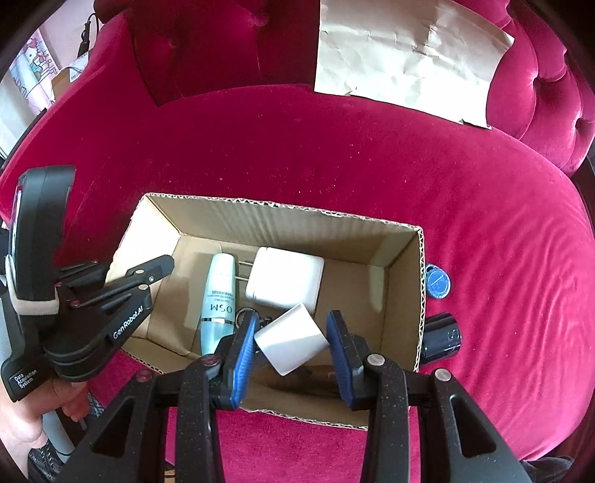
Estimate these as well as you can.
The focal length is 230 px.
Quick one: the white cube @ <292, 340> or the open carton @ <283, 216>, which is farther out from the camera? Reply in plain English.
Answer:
Out of the open carton @ <283, 216> and the white cube @ <292, 340>, the one further from the camera is the open carton.
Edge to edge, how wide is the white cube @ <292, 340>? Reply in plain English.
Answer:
The real-world width of the white cube @ <292, 340> is close to 2.9 cm.
